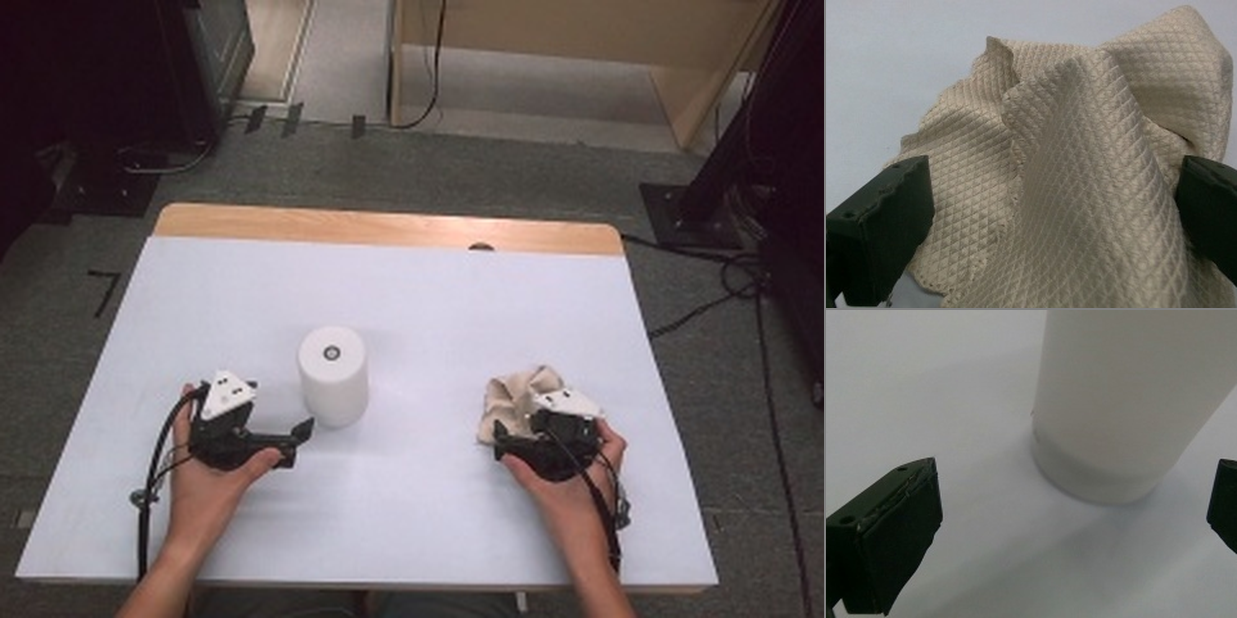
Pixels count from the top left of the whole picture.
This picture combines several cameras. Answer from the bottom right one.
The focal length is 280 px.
Query: Tell me the distance from the viewpoint to the cylinder @ (1132, 392). Answer in a sentence.
Result: It's about 0.108 m away.
Query: how much deeper in the frame is the spot at pixel (1122, 555) than the spot at pixel (1132, 405)
Tell me briefly.
Result: 0.030 m.
Query: If I'm looking through this camera, how far away is the spot at pixel (900, 472)? Answer in a sentence.
Result: It's roughly 0.087 m from the lens.
Query: Is distance camera to the spot at pixel (1013, 357) smaller than 0.3 m?
Result: Yes
Query: Of the spot at pixel (1174, 470) and the spot at pixel (1184, 443), which is a longer way from the camera? Answer in a sentence.
Result: The spot at pixel (1174, 470) lies farther out.
